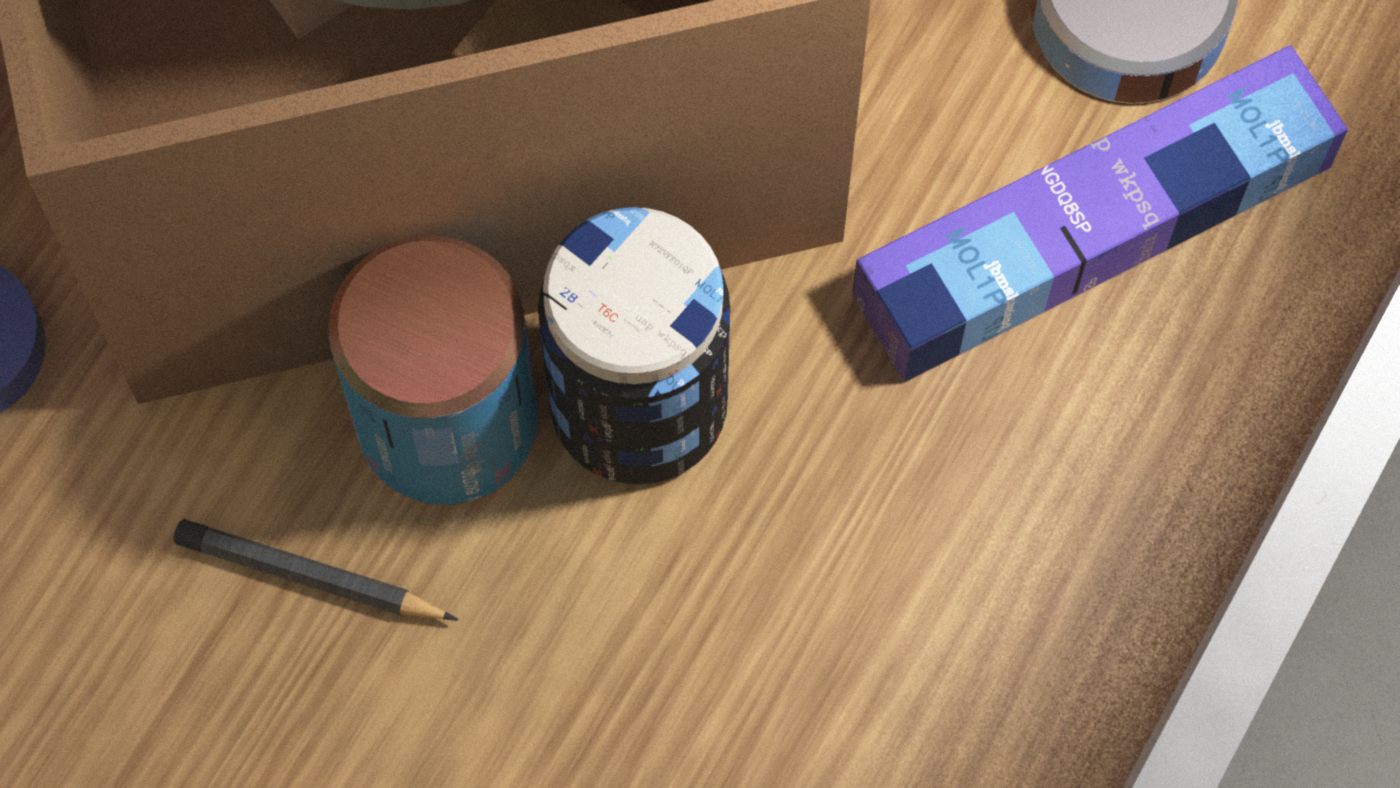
distance camera point (631, 705)
A) 1192 mm
B) 573 mm
A)

How far do you reckon the can seen at (435, 368) is from the jar seen at (635, 345)?
A) 637 mm
B) 76 mm
C) 314 mm
D) 155 mm
B)

How much distance separates the camera from the jar seen at (635, 345)?
A) 1112 mm
B) 3750 mm
C) 6886 mm
D) 2042 mm
A)

